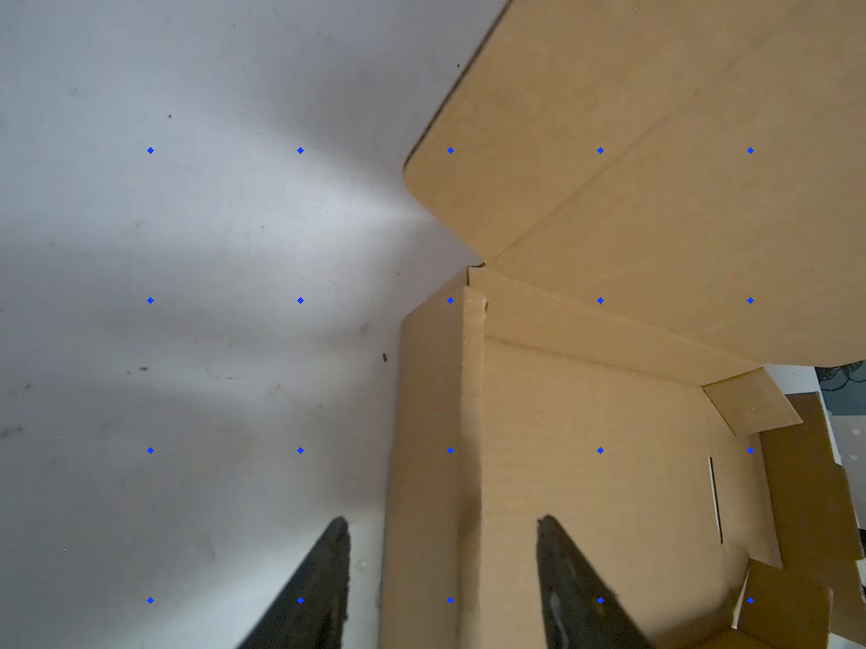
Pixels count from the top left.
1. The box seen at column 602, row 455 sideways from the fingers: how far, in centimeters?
9.6 cm to the right.
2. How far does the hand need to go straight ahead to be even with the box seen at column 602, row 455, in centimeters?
About 9.9 cm.
